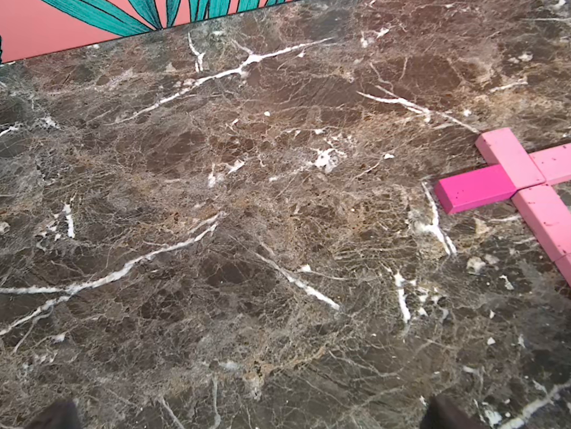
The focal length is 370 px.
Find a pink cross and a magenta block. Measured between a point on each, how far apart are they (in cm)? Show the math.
Pink cross: at (523, 176), depth ≈ 33.0 cm
Magenta block: at (480, 187), depth ≈ 32.8 cm
Difference in the image plane ≈ 4.2 cm
Depth difference = 33.0 - 32.8 = 0.2 cm
Distance = √(difference in the image plane² + depth difference²) = √(4.2² + 0.2²) = 4.2 cm
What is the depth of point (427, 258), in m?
0.319
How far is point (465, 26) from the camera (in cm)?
44.3
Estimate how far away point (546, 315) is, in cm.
29.0
